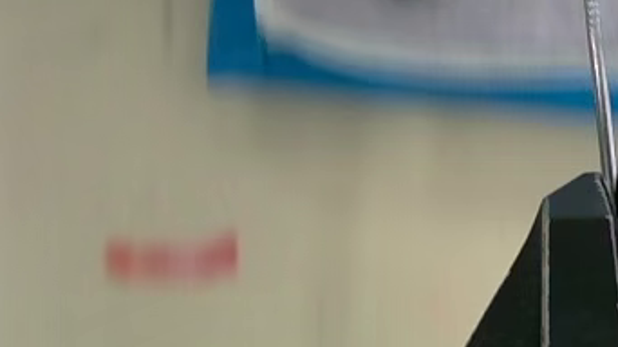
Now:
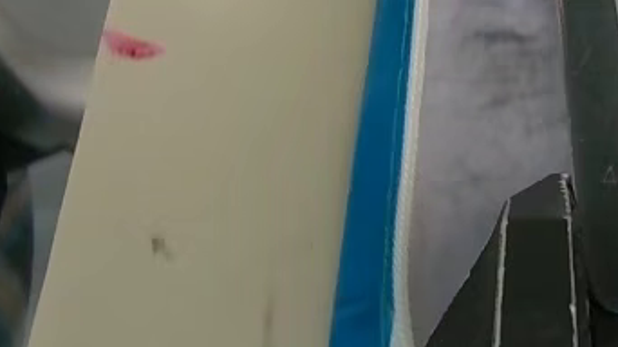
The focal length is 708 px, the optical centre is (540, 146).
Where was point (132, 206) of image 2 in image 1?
out of view
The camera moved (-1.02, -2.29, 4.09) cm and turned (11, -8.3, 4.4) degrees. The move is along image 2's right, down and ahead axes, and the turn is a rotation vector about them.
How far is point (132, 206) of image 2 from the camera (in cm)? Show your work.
Match in image 1: out of view, so can't triangulate
Estimated depth ≈ 11.2 cm
